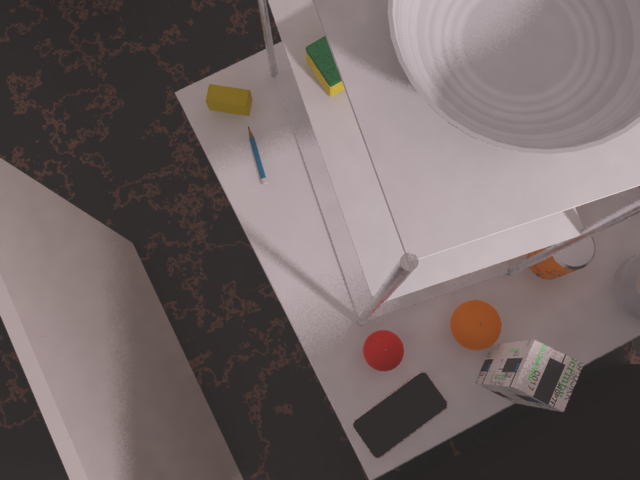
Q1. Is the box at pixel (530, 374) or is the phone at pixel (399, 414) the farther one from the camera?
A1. the phone

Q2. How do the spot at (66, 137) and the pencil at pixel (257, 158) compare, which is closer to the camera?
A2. the pencil at pixel (257, 158)

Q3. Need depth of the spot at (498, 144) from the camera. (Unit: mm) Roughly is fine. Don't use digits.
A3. four hundred fifteen millimetres

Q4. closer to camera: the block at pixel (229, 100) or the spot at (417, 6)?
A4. the spot at (417, 6)

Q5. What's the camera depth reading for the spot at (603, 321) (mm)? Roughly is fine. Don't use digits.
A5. one thousand seventy millimetres

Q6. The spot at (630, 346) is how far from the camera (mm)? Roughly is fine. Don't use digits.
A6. one thousand seven hundred eighty millimetres

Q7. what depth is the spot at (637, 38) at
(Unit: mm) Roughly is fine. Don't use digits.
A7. four hundred fifty-six millimetres

